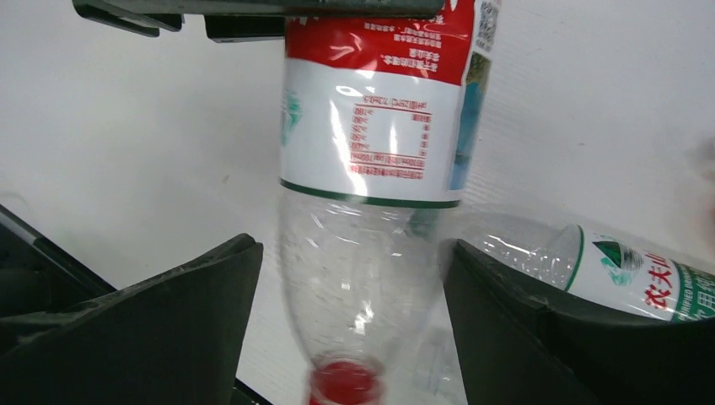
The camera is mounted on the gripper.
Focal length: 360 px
Which is farther away in this picture, pixel column 668, row 155 or pixel column 224, row 324?

pixel column 668, row 155

What's the camera depth reading for pixel column 478, row 292? (Unit: inches)

4.4

I'm trying to figure out if pixel column 95, row 303 or pixel column 694, row 72 is closer to the camera. Which?

pixel column 95, row 303

